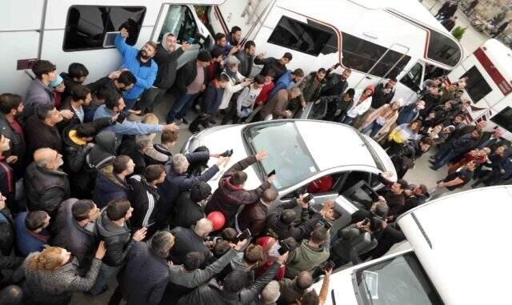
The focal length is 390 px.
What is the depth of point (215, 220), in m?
4.17
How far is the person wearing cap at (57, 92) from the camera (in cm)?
441.8
